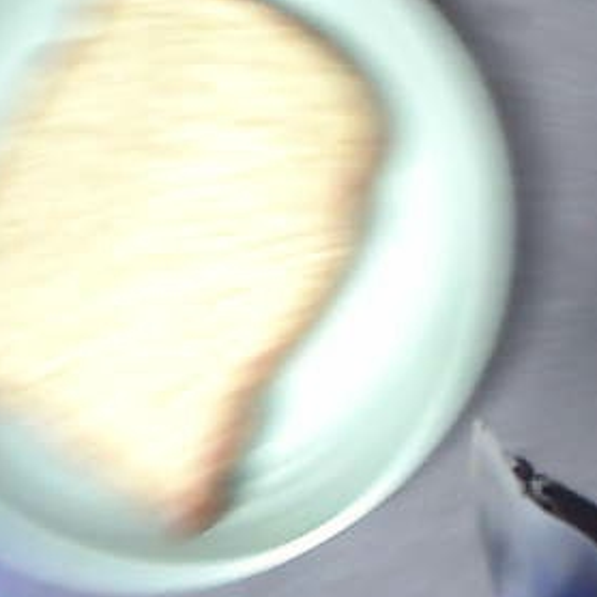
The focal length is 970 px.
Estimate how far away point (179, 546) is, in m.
0.273
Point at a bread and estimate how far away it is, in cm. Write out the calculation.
Location: (151, 235)
Endpoints: (40, 427), (299, 24)
Span in pixels = sqrt((299 - 40)^2 + (427 - 24)^2) = 479 px
Actual span: about 14.2 cm
Depth = focal length * actual span / span in pixels = 970 * 14.2 / 479 = 28.8 cm
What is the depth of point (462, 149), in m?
0.256
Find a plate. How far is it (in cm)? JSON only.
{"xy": [381, 379], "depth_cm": 27.1}
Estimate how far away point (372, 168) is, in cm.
26.9
